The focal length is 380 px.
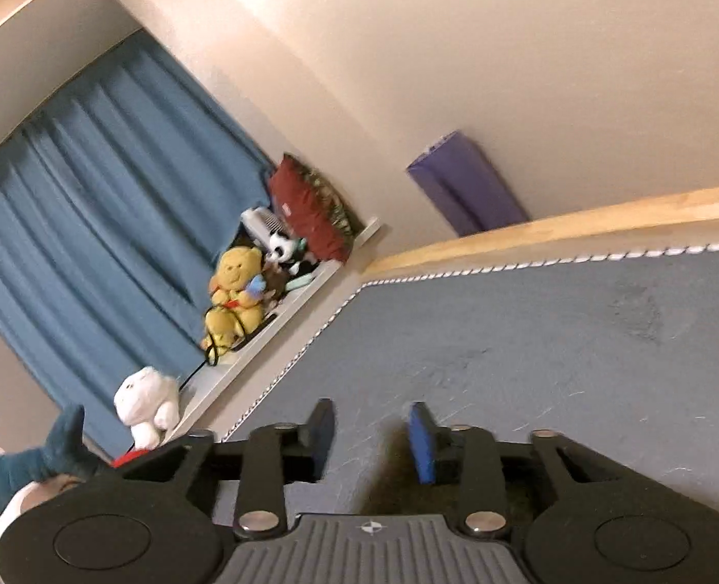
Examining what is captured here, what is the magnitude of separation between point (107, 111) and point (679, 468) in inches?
98.68

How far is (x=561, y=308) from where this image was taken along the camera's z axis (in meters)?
0.54

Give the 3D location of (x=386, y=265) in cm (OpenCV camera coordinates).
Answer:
(9.6, -9.5, 136.7)

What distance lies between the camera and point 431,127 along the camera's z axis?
1.20 metres

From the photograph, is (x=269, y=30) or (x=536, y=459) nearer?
(x=536, y=459)

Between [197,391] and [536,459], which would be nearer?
[536,459]

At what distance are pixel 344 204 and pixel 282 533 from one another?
1.50 meters

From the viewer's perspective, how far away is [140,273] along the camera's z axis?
1.76m

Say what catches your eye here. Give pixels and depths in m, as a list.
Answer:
- grey cover (583, 360): 0.429 m
- blue curtain (94, 196): 1.656 m
- wooden bed rail (583, 222): 0.609 m

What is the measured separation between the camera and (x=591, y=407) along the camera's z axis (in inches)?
14.40

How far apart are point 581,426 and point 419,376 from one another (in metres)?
0.35

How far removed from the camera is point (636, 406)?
1.045 feet

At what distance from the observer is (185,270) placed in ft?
6.10

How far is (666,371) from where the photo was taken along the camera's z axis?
0.32 meters

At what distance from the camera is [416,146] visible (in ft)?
4.32

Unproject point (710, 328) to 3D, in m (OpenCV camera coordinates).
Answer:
(0.397, 0.031, 0.300)

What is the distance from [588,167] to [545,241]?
1.385ft

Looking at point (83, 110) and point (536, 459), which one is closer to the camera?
point (536, 459)
